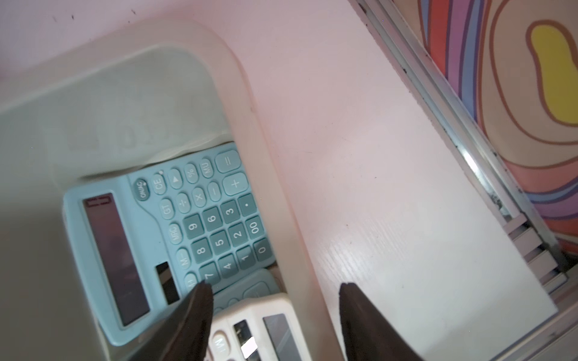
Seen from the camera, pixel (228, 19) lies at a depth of 22.8 cm.
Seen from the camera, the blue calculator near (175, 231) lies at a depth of 17.2 cm.
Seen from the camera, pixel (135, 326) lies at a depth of 15.3 cm.
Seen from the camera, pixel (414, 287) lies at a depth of 22.1 cm.
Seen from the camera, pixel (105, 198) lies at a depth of 15.8 cm.
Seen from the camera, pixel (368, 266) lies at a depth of 22.2 cm.
